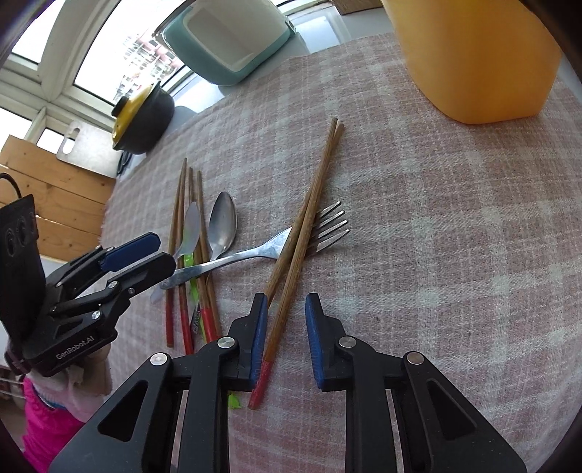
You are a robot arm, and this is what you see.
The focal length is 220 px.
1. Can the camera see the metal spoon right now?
yes
